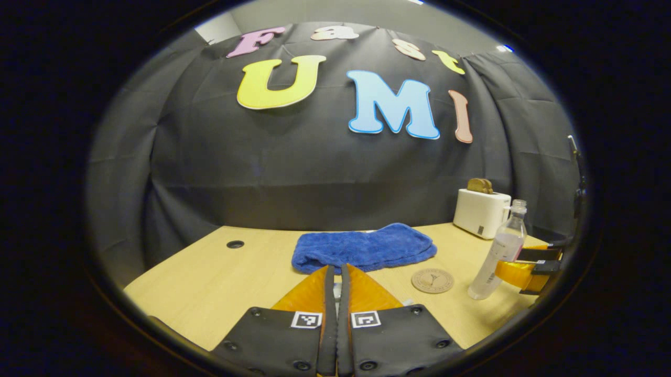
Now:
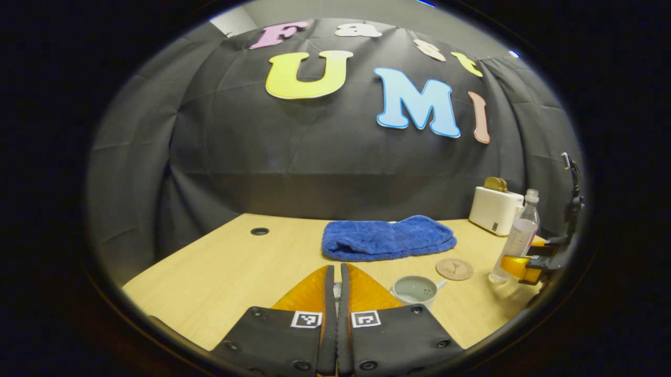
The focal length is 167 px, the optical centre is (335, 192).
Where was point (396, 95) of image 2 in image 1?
[369, 98]
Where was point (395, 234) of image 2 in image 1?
[369, 245]
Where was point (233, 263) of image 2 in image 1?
[208, 277]
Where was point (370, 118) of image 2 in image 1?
[342, 124]
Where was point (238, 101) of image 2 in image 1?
[211, 113]
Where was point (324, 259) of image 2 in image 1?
[294, 272]
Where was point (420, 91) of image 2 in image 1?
[396, 93]
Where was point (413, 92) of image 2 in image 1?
[388, 95]
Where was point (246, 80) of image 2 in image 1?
[219, 91]
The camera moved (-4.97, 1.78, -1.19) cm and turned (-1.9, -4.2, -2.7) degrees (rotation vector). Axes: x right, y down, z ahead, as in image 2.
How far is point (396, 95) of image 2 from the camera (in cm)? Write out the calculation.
In image 1: (369, 98)
Lens distortion: too large to triangulate
Estimated depth: about 51.1 cm
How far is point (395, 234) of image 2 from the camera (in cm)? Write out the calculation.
In image 1: (369, 245)
Lens distortion: too large to triangulate
Estimated depth: about 39.5 cm
